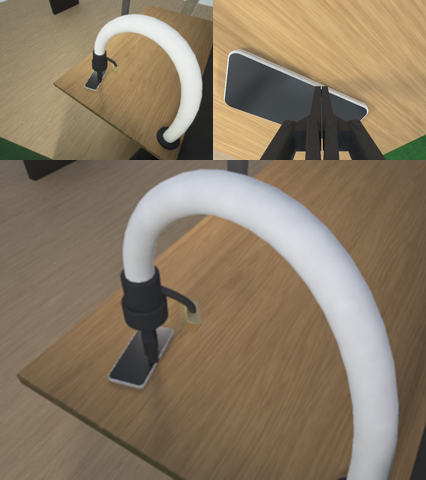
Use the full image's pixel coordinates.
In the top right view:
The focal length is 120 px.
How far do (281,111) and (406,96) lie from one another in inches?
5.66

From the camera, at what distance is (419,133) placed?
162 millimetres

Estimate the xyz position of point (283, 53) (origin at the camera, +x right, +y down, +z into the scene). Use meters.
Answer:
(-0.035, -0.025, 0.115)

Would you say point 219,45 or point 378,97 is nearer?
point 219,45

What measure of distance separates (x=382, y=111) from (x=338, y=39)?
0.336 ft

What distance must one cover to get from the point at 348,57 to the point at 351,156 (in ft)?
0.264

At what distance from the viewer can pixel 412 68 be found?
117mm

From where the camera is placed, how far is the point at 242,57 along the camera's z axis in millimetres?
110

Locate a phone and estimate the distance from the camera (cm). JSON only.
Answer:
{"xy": [279, 91], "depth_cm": 12.7}

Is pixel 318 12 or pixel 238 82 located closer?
pixel 318 12

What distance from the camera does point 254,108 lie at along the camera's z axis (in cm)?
14.1

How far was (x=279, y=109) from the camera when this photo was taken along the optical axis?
0.140 m

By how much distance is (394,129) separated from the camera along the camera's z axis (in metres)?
0.160

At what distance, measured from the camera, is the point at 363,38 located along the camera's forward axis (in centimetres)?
10.5

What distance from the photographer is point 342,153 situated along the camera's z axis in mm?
191

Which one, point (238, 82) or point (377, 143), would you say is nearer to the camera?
point (238, 82)

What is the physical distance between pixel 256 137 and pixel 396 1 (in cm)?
23.3

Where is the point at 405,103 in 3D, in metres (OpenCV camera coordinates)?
(0.099, 0.027, 0.138)
